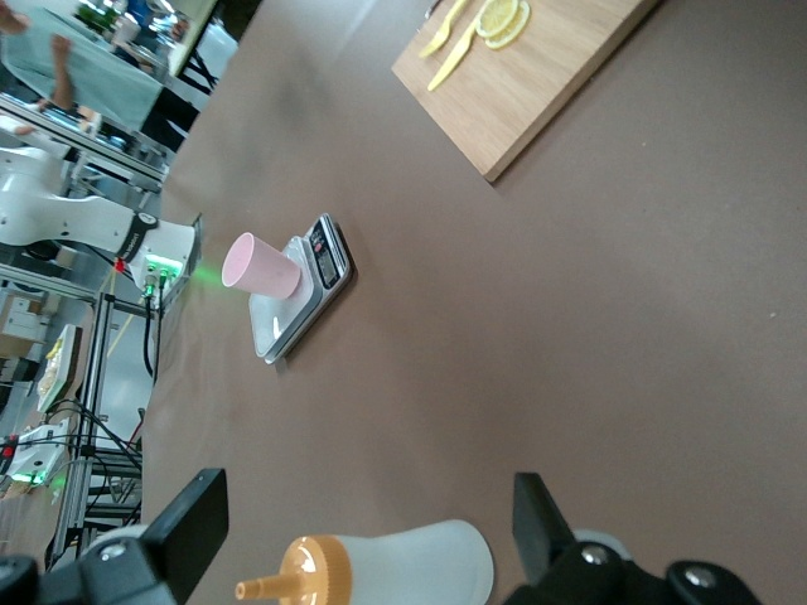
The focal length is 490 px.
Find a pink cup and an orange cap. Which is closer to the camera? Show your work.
Pink cup: at (256, 267), depth ≈ 62.2 cm
Orange cap: at (315, 574), depth ≈ 29.3 cm
Compare the depths: 29.3 < 62.2
Answer: orange cap
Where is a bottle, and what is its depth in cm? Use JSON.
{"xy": [438, 564], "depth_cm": 35.9}
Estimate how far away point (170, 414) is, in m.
0.966
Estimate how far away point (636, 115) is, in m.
0.414
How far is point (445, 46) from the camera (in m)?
0.633
